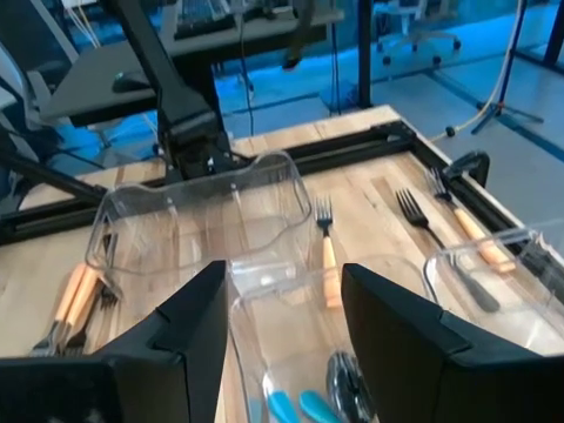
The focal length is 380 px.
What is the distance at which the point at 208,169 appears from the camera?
613mm

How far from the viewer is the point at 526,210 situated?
5.771 ft

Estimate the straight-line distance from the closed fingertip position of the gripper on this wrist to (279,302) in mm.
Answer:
358

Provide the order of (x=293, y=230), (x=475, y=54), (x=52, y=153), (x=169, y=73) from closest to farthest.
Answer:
(x=293, y=230) → (x=169, y=73) → (x=52, y=153) → (x=475, y=54)

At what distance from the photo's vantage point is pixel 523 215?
1.736 meters

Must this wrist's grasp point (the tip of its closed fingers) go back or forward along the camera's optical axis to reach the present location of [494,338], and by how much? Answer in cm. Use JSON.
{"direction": "back", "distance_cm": 4.3}

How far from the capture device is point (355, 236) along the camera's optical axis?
53.0cm

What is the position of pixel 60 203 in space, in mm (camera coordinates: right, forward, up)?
(-397, 655, 14)

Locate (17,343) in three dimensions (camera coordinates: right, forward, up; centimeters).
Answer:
(-33.2, 45.2, -16.6)

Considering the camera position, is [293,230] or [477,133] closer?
[293,230]

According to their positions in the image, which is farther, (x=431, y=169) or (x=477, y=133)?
(x=477, y=133)

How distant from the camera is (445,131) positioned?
2364 mm

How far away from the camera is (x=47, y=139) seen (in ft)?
7.237

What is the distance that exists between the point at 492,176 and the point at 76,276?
200.6 centimetres

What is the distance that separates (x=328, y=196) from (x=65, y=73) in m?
1.858

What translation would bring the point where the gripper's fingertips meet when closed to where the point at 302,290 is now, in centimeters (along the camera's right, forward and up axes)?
(2.1, 35.6, -7.8)

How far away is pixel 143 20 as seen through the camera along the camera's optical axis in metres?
0.548

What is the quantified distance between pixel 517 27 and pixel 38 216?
254.3cm

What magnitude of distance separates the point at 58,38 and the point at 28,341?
175.4 centimetres

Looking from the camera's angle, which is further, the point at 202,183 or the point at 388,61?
the point at 388,61

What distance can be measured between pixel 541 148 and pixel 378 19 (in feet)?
6.257

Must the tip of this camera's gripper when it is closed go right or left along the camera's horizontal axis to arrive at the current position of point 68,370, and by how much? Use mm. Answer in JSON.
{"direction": "left", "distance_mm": 23}

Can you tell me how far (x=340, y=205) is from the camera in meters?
0.587

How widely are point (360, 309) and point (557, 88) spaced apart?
3.214 meters

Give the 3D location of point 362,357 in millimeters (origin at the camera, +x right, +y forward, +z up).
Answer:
(19, 92, -35)

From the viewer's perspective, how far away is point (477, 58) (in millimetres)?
3200

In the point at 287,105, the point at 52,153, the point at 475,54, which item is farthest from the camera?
the point at 475,54
